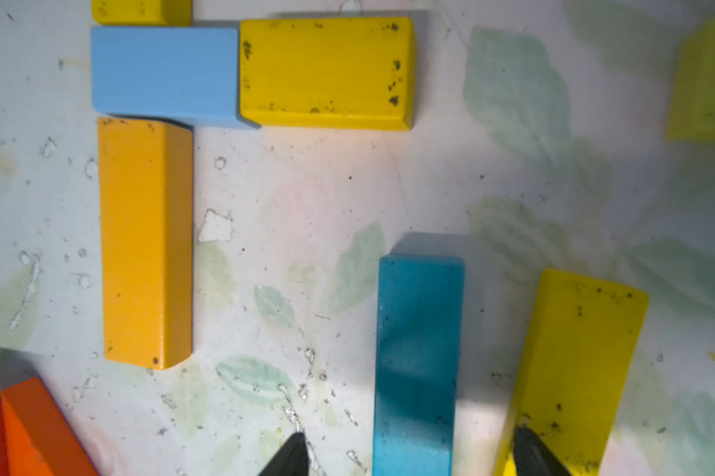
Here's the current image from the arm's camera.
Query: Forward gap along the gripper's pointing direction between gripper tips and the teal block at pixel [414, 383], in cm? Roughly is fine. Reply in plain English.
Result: The axial distance from the jaws to the teal block at pixel [414, 383] is 2 cm.
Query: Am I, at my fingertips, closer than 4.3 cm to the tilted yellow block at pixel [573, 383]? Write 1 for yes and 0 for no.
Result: 0
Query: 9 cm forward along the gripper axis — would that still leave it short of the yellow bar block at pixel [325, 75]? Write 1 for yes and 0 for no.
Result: 0
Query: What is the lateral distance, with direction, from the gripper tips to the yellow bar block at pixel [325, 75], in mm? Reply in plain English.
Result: The lateral offset of the yellow bar block at pixel [325, 75] from the gripper fingertips is 26 mm to the left.
